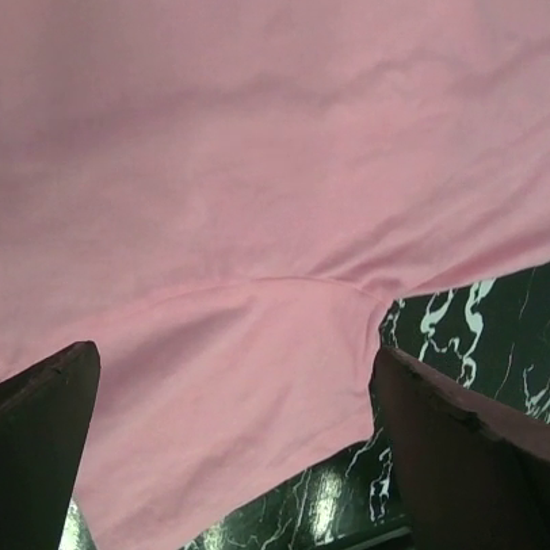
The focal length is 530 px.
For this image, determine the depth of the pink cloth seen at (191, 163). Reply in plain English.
Its depth is about 22.8 centimeters.
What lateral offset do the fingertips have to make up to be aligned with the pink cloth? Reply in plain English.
That's 2.1 centimeters to the left.
